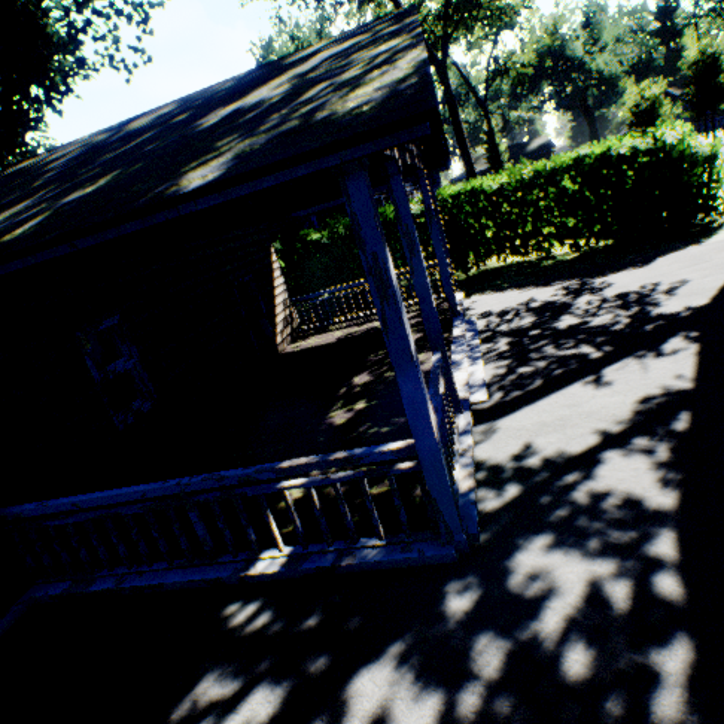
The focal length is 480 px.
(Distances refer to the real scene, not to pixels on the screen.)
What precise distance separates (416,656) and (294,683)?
95 centimetres

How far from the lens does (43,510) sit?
523 cm

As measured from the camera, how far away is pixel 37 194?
517 centimetres

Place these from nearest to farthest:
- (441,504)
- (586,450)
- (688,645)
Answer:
(688,645)
(441,504)
(586,450)

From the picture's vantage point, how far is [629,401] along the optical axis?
5.99 meters

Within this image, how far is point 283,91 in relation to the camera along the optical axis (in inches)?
192

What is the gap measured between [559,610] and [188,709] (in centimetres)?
291

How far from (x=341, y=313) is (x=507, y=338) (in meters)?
7.97

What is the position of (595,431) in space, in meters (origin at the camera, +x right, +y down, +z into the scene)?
(2.74, 0.80, 5.62)

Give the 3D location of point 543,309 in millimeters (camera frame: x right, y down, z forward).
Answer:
(4006, -1193, 10444)

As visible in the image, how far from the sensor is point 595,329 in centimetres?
847

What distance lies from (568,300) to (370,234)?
27.5 feet

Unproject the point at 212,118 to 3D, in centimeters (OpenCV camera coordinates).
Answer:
(-165, -270, 513)

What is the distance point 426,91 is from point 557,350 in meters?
6.17

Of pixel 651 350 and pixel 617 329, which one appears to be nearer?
pixel 651 350

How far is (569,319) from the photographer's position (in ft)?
30.7

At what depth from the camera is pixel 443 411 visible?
5344 mm

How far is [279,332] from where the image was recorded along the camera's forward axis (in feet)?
44.0

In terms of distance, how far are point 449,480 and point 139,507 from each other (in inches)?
125

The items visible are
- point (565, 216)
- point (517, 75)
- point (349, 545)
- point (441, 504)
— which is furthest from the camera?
point (517, 75)

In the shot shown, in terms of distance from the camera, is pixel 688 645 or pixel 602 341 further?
pixel 602 341

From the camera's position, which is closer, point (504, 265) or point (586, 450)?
point (586, 450)

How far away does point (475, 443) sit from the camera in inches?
241
